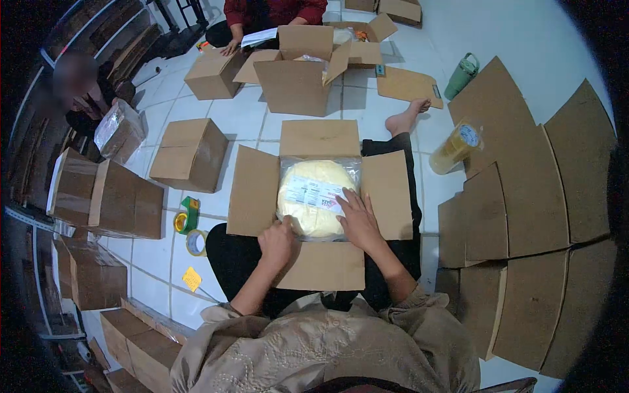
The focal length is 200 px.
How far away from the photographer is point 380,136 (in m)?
0.70

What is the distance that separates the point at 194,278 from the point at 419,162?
3.067 feet

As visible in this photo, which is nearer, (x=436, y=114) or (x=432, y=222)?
(x=432, y=222)

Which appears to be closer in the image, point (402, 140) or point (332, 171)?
point (332, 171)

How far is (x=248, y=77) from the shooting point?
1.991 feet

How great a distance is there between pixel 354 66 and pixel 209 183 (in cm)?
82.7

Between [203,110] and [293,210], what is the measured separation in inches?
27.67

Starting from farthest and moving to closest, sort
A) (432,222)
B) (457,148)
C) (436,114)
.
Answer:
(436,114)
(432,222)
(457,148)

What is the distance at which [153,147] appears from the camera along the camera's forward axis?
73.4cm

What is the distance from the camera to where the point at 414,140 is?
2.339 feet

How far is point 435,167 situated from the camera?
0.65 m

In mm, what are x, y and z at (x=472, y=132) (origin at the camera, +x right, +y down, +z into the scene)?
(495, -198, 470)

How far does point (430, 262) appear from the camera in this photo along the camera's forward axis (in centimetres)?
58.3

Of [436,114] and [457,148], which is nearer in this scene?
[457,148]

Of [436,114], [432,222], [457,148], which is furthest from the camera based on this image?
[436,114]

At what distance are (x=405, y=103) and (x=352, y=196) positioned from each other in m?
0.59

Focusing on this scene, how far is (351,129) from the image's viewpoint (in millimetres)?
541

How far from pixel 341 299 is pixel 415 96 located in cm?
86.0

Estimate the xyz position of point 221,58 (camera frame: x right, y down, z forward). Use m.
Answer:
(-0.417, -0.607, 0.674)

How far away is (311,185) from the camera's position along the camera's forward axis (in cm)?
51.2

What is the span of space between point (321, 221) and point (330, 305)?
0.20 m

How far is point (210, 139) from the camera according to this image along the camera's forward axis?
0.62 metres

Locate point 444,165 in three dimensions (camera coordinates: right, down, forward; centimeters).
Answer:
(46.1, -10.5, 61.1)
